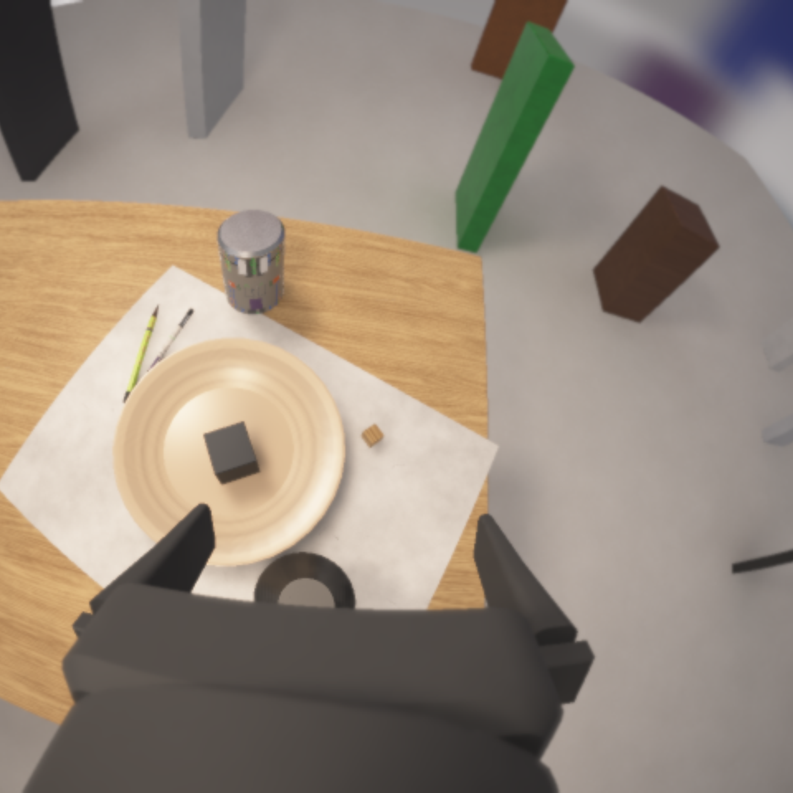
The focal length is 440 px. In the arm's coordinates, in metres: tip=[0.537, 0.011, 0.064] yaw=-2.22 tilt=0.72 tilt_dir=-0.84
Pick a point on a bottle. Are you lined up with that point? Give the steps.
Bottle: at (304, 587)
Going straight down, the gripper lands at: (317, 563)
Gap right in the picture: about -0.008 m
Gap up in the picture: about -0.016 m
Picture right, in the arm's axes = (cos(yaw), sin(yaw)) = (cos(-2.22), sin(-2.22)) = (-0.605, -0.797)
Picture up, in the arm's axes = (-sin(yaw), cos(yaw)) = (0.797, -0.605)
Move = gap right * picture right + gap up * picture up = -0.008 * (-0.605, -0.797) + (-0.016) * (0.797, -0.605) = (-0.008, 0.016) m
New position = tip + move = (0.537, 0.011) + (-0.008, 0.016) = (0.529, 0.027) m
Distance to move = sqrt((-0.008)^2 + 0.016^2) = 0.018 m
Lined up (within 0.02 m)? 0.018 < 0.02, so yes
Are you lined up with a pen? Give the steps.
Pen: at (172, 337)
Going straight down, the gripper lands at: (317, 563)
Gap right in the picture: about -0.186 m
Gap up in the picture: about 0.242 m
Picture right, in the arm's axes = (cos(yaw), sin(yaw)) = (cos(-2.22), sin(-2.22)) = (-0.605, -0.797)
Picture up, in the arm's axes = (-sin(yaw), cos(yaw)) = (0.797, -0.605)
Move = gap right * picture right + gap up * picture up = -0.186 * (-0.605, -0.797) + 0.242 * (0.797, -0.605) = (0.305, 0.002) m
New position = tip + move = (0.537, 0.011) + (0.305, 0.002) = (0.842, 0.013) m
Distance to move = sqrt(0.305^2 + 0.002^2) = 0.305 m
Lined up (within 0.02 m)? 0.305 >= 0.02, so no
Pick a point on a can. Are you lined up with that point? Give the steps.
Can: at (251, 260)
Going straight down, the gripper lands at: (317, 563)
Gap right in the picture: about -0.091 m
Gap up in the picture: about 0.287 m
Picture right, in the arm's axes = (cos(yaw), sin(yaw)) = (cos(-2.22), sin(-2.22)) = (-0.605, -0.797)
Picture up, in the arm's axes = (-sin(yaw), cos(yaw)) = (0.797, -0.605)
Move = gap right * picture right + gap up * picture up = -0.091 * (-0.605, -0.797) + 0.287 * (0.797, -0.605) = (0.284, -0.101) m
New position = tip + move = (0.537, 0.011) + (0.284, -0.101) = (0.821, -0.090) m
Distance to move = sqrt(0.284^2 + (-0.101)^2) = 0.301 m
Lined up (within 0.02 m)? 0.301 >= 0.02, so no
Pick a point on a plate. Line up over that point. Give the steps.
Plate: at (278, 433)
Going straight down, the gripper lands at: (317, 563)
Gap right in the picture: about -0.044 m
Gap up in the picture: about 0.140 m
Picture right, in the arm's axes = (cos(yaw), sin(yaw)) = (cos(-2.22), sin(-2.22)) = (-0.605, -0.797)
Picture up, in the arm's axes = (-sin(yaw), cos(yaw)) = (0.797, -0.605)
Move = gap right * picture right + gap up * picture up = -0.044 * (-0.605, -0.797) + 0.140 * (0.797, -0.605) = (0.138, -0.050) m
New position = tip + move = (0.537, 0.011) + (0.138, -0.050) = (0.675, -0.039) m
Distance to move = sqrt(0.138^2 + (-0.050)^2) = 0.147 m
Lined up before the move (within 0.02 m)? 0.147 >= 0.02, so no
